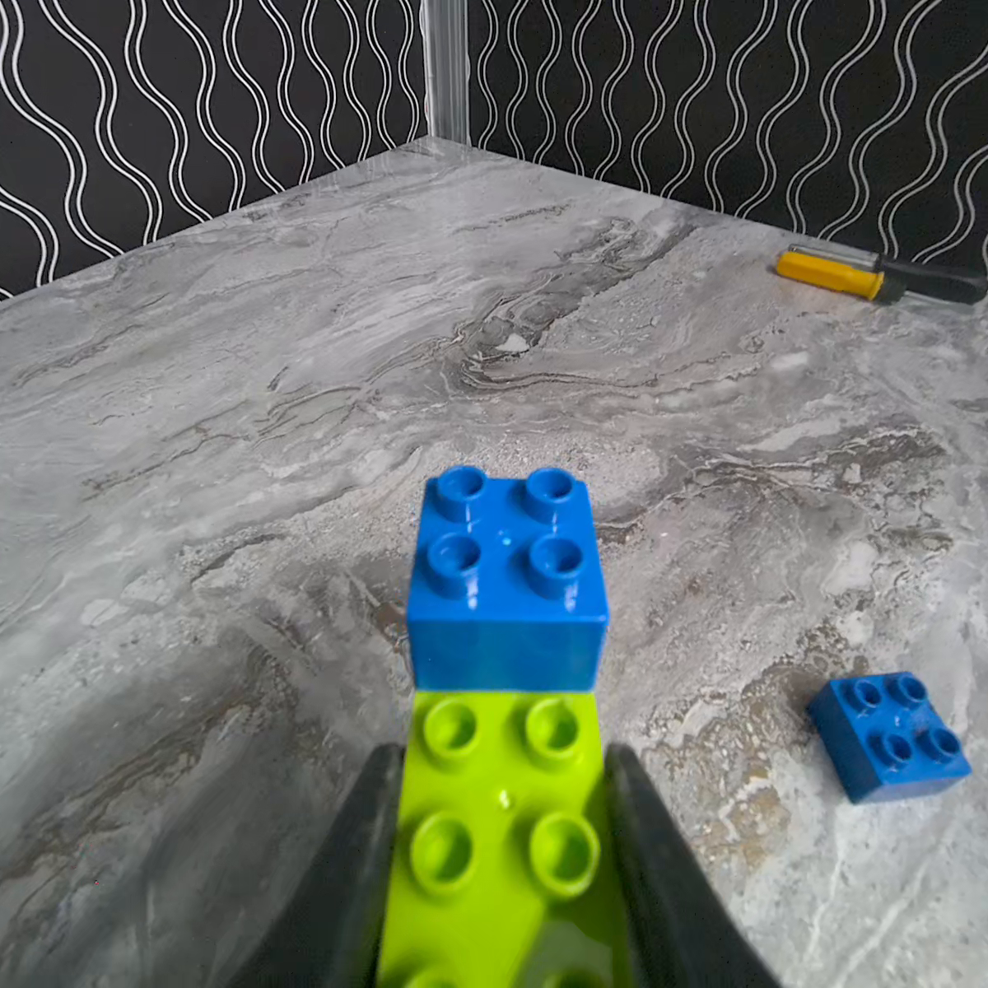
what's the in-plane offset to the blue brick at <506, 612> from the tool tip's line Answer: left: 0.0 centimeters, up: 3.1 centimeters
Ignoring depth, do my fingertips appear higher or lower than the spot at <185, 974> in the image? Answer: higher
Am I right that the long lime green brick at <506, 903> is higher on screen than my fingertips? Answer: no
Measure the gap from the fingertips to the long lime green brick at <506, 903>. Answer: ~2.6 centimeters
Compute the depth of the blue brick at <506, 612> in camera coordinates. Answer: ~8.5 centimeters
